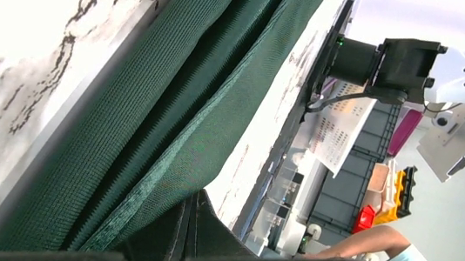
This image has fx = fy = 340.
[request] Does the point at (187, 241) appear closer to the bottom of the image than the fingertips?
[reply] Yes.
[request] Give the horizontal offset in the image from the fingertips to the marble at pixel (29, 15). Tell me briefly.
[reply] Close to 0.023 meters to the left.
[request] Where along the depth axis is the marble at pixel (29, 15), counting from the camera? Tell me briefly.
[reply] The marble at pixel (29, 15) sits about 0.055 meters away.
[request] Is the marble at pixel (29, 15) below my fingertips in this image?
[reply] No.
